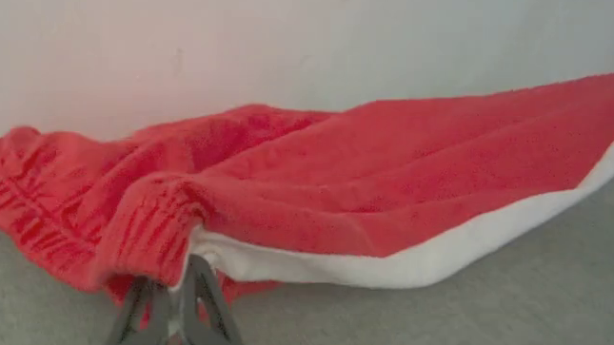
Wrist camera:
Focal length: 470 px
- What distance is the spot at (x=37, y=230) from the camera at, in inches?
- Depth: 5 in.
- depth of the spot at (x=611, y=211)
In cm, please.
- 33 cm, roughly.
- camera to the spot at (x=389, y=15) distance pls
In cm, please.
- About 41 cm from the camera.
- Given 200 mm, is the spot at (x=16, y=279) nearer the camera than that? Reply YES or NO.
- YES
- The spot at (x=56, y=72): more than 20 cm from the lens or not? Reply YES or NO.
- YES
